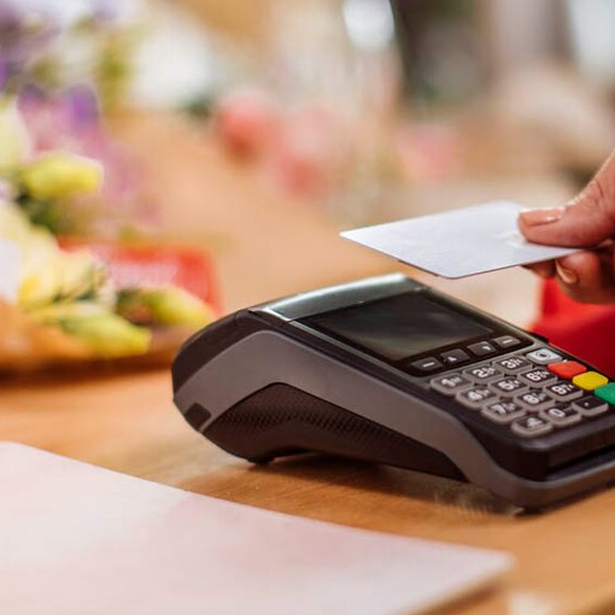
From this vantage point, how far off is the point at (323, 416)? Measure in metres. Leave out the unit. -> 0.627
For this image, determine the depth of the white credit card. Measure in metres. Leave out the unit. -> 0.671
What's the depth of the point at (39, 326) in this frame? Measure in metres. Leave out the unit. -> 0.783
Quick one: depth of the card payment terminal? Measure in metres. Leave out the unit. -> 0.607
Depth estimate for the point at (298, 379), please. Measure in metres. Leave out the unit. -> 0.631
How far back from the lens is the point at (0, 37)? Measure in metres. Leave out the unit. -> 0.881
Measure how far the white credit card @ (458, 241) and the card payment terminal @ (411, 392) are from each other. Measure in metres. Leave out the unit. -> 0.081
